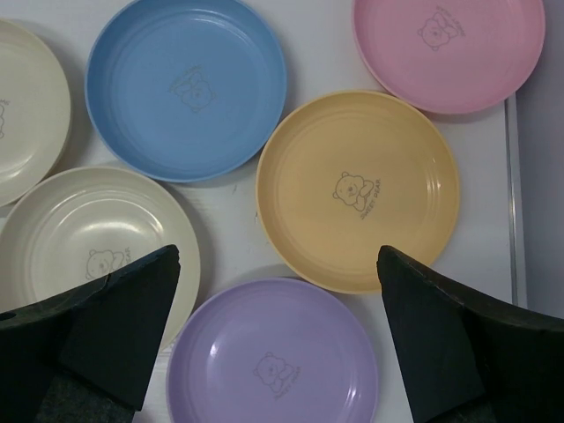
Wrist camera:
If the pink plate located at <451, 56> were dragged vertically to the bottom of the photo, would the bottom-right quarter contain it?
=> Yes
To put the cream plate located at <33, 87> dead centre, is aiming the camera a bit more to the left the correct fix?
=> Yes
